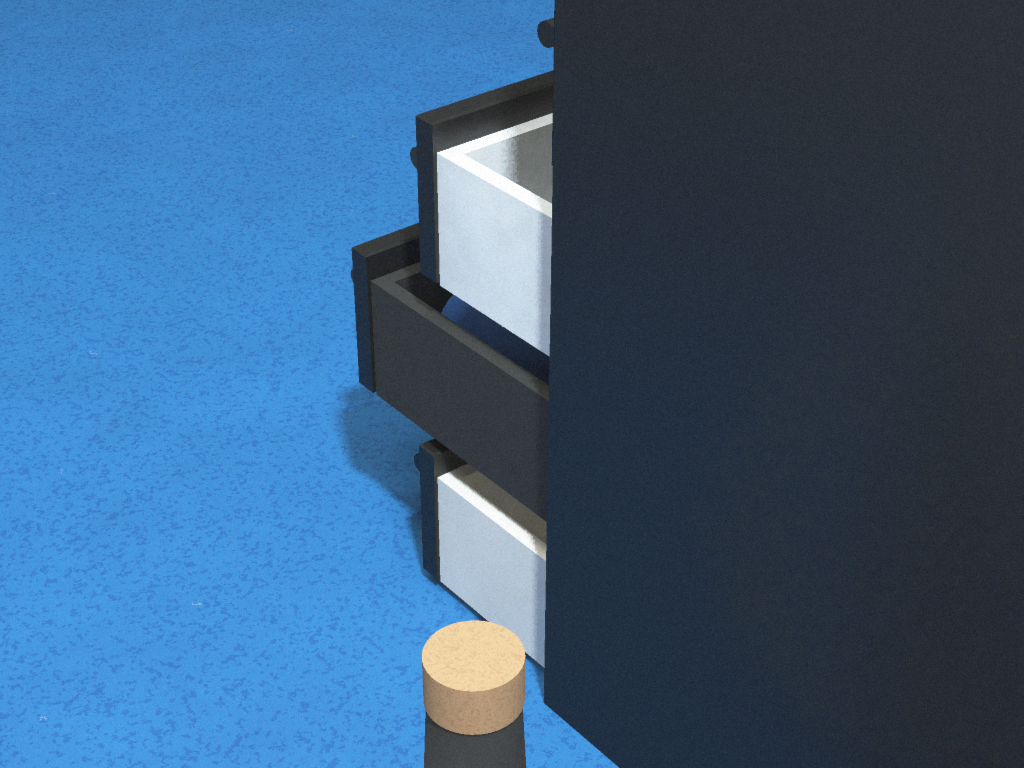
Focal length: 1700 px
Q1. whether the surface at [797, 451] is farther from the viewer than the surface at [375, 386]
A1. no

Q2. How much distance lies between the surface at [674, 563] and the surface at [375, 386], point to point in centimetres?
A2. 23 centimeters

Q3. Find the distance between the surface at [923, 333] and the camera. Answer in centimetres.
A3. 53 centimeters

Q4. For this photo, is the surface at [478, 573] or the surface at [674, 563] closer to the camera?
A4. the surface at [674, 563]

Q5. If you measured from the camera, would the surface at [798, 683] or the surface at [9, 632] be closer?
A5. the surface at [798, 683]

